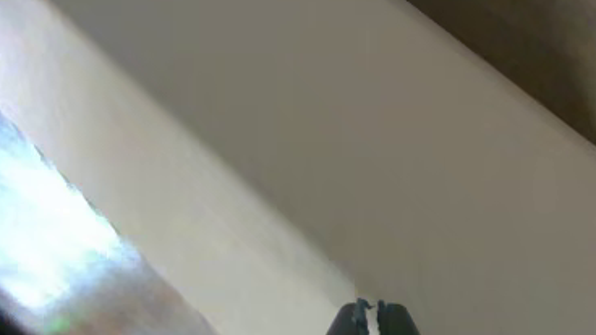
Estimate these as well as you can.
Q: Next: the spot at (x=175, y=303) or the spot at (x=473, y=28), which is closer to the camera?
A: the spot at (x=473, y=28)
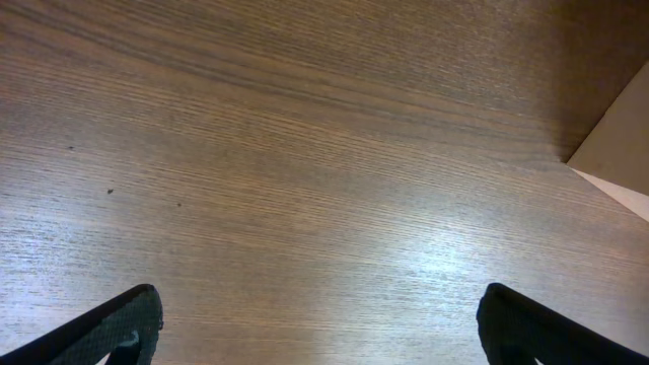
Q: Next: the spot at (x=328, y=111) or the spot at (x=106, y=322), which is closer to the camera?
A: the spot at (x=106, y=322)
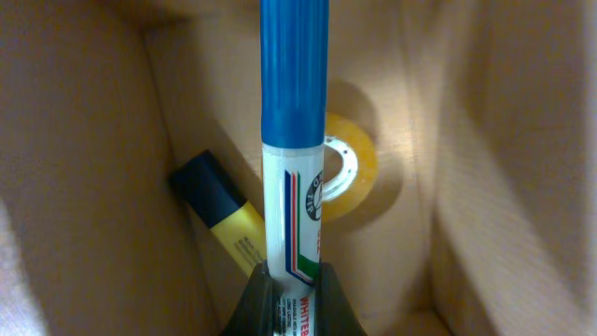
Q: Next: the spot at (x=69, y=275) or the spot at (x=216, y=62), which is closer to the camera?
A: the spot at (x=69, y=275)
